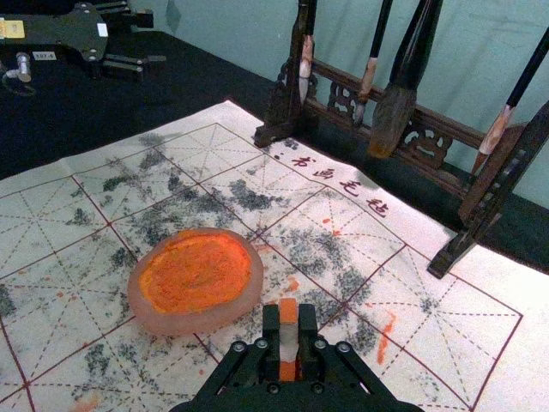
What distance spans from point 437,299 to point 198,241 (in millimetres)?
201

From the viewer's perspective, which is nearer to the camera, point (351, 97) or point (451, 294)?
point (451, 294)

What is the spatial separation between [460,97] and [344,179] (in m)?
0.165

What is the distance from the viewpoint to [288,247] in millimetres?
308

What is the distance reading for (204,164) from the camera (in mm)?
395

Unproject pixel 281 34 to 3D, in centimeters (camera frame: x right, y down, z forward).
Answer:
(1.5, -27.4, 53.7)

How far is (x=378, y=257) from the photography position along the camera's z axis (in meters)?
0.293

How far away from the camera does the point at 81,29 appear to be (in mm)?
329

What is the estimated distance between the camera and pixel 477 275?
11.32 inches

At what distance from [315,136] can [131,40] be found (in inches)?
20.91

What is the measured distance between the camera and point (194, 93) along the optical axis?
539mm

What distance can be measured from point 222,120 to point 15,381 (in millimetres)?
363

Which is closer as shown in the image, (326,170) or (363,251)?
(363,251)

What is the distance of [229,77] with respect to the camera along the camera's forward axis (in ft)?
1.948

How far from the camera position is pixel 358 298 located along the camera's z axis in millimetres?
266

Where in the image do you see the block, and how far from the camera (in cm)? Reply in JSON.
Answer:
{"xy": [287, 312], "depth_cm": 16.1}

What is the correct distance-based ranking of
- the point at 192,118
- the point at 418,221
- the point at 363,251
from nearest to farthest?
1. the point at 363,251
2. the point at 418,221
3. the point at 192,118

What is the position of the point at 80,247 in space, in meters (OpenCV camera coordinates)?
(-0.169, 0.037, 0.296)
